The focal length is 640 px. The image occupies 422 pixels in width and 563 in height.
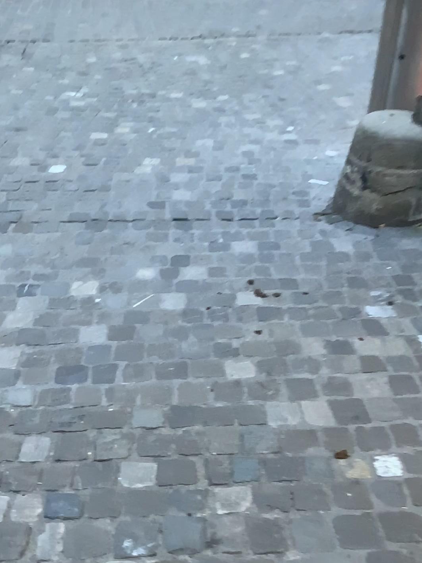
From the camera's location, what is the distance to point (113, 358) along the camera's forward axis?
1.97m

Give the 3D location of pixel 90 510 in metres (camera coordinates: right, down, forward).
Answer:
(-0.28, 0.53, 1.48)

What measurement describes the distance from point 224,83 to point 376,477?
11.3 feet

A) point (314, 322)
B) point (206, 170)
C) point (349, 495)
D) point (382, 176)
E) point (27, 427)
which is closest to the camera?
point (349, 495)

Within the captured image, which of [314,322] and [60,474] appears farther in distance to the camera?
[314,322]

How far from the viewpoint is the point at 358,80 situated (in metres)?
4.50

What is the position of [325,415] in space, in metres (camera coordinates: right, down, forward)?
(0.32, 0.37, 1.77)

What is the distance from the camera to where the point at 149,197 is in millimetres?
2981

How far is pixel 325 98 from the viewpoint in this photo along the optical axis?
4196 mm

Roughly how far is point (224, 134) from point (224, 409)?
2224 millimetres

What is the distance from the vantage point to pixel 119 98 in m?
4.17

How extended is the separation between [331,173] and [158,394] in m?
1.82

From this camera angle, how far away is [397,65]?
295 cm

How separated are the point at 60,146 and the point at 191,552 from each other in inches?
103

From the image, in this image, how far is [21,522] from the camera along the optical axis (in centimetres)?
144

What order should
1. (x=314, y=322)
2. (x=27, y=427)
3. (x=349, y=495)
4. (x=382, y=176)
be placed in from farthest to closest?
1. (x=382, y=176)
2. (x=314, y=322)
3. (x=27, y=427)
4. (x=349, y=495)

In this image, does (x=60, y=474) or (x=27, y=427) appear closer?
(x=60, y=474)

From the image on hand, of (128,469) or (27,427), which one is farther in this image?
(27,427)

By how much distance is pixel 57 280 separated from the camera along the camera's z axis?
236cm

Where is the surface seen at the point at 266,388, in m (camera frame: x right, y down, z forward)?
(0.16, 0.31, 1.86)

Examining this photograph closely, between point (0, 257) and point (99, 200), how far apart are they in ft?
1.99

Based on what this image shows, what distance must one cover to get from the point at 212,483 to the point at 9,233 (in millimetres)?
1573

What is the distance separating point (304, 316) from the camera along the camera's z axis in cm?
218
